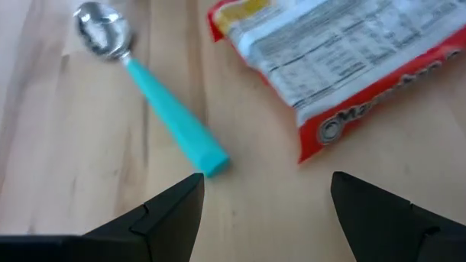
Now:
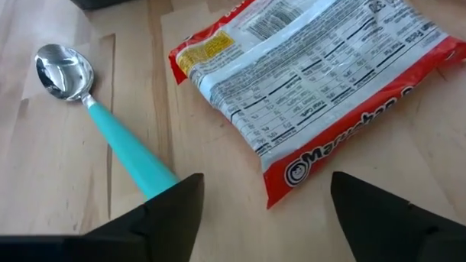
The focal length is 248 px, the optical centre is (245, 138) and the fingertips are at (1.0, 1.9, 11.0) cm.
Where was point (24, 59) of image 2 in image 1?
[63, 17]
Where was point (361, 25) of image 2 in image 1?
out of view
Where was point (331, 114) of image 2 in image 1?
[369, 74]
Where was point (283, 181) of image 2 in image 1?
[316, 139]
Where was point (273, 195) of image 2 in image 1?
[304, 152]
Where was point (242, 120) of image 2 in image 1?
[280, 76]
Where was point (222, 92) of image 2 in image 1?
[261, 49]
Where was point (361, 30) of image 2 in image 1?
out of view
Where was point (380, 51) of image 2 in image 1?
[429, 12]
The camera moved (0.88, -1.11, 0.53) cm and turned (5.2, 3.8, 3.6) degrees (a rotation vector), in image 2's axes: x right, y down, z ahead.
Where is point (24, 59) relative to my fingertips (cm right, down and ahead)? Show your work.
In image 1: (63, 17)
Lens distortion: small, but the parallax is too slight for a reliable depth
Depth by eye ≈ 23.2 cm
Right of the camera ≈ -21.0 cm
Down from the camera ≈ -7.6 cm
Offset = (right, down, depth) - fingertips = (-21.0, -7.6, 23.2) - (1.0, 1.9, 11.0) = (-22.0, -9.5, 12.2) cm
Between the fingers? no
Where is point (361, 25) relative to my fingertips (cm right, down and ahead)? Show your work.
In image 1: out of view, so can't triangulate
Depth by eye ≈ 13.0 cm
Right of the camera = (x - centre x) × depth / focal length = (361 - 245) × 13.0 / 248 = 6.1 cm
Down from the camera = (y - centre y) × depth / focal length = (25 - 138) × 13.0 / 248 = -5.9 cm
Offset = (right, down, depth) - fingertips = (6.1, -5.9, 13.0) - (1.0, 1.9, 11.0) = (5.1, -7.8, 2.0) cm
Between the fingers? no
